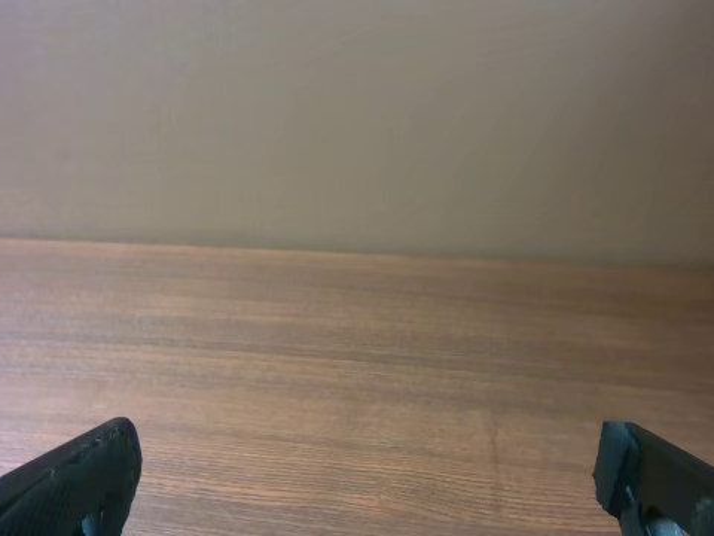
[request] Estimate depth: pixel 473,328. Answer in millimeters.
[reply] About 475mm
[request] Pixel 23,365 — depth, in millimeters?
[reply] About 426mm
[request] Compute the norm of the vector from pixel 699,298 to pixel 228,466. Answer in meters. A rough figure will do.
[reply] About 0.52m
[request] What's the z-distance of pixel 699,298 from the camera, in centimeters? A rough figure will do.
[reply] About 52cm
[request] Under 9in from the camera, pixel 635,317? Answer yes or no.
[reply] No
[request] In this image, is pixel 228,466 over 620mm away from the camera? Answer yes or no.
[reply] No
